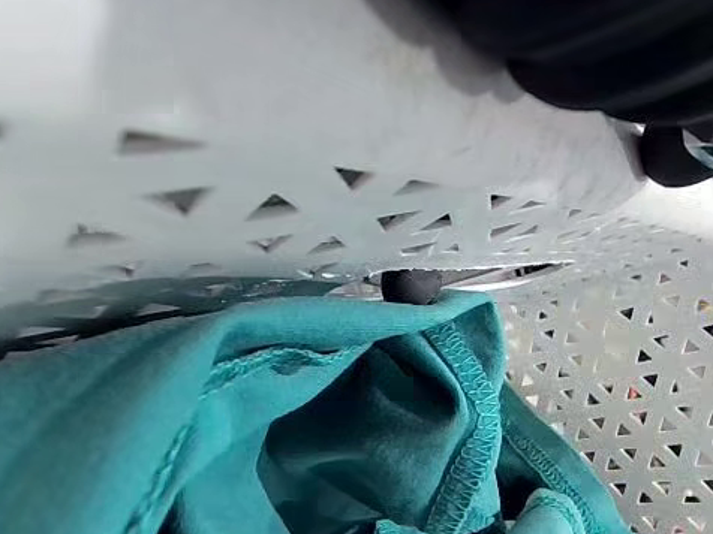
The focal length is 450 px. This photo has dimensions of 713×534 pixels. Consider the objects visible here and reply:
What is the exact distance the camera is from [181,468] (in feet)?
0.227

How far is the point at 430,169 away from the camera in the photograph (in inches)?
2.50

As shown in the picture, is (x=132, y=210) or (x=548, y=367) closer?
(x=132, y=210)

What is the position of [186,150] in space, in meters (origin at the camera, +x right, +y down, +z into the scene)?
(-0.018, -0.012, 0.048)

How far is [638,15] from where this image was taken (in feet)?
0.145

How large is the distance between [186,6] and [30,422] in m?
0.059

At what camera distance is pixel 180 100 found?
0.043m

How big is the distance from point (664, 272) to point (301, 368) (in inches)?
5.40

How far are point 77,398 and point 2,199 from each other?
0.032 meters

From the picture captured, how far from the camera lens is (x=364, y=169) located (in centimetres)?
6.0

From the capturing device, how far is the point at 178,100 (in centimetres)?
4.3

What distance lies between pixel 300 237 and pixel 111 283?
29 millimetres

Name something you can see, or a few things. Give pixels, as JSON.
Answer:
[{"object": "teal cloth", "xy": [307, 456]}]

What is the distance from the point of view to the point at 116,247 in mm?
62

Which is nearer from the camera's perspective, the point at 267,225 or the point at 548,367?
the point at 267,225

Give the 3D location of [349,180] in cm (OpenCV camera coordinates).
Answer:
(-0.1, -1.2, 6.3)

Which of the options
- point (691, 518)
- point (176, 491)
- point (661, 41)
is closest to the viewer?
point (661, 41)

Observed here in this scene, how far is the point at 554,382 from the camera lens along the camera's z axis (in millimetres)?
191
